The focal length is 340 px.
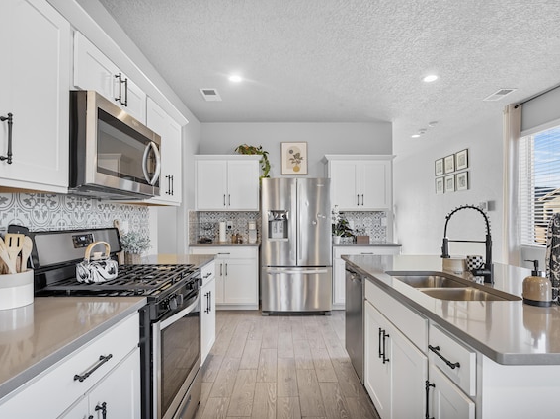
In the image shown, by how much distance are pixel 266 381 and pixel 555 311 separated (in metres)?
1.98

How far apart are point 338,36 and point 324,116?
2.12 m

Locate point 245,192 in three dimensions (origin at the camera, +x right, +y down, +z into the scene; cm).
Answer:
(-47, -23, 466)

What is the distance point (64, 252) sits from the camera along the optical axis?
1.83 m

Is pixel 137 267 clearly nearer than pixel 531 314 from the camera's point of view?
No

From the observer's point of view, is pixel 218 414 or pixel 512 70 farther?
pixel 512 70

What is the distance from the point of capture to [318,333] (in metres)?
3.64

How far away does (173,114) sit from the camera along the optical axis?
287 cm

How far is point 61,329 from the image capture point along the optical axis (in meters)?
1.03

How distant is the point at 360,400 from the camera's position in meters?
2.30

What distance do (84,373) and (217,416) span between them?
1.42m

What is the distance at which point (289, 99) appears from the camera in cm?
407

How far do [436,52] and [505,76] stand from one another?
1026 mm

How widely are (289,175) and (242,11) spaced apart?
2900 mm

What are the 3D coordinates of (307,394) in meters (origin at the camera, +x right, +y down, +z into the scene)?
(0.19, 1.30, 2.39)

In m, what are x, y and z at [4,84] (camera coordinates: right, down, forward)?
(-0.89, -0.41, 1.10)

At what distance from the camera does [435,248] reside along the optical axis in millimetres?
6749

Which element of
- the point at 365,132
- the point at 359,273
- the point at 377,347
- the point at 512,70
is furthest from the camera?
the point at 365,132

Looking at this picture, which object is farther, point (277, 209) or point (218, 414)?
point (277, 209)

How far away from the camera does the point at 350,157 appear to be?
4.74 meters

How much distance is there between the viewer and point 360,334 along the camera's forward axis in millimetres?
2408

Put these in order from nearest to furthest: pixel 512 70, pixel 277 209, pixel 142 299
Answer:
pixel 142 299
pixel 512 70
pixel 277 209

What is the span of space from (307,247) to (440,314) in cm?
311
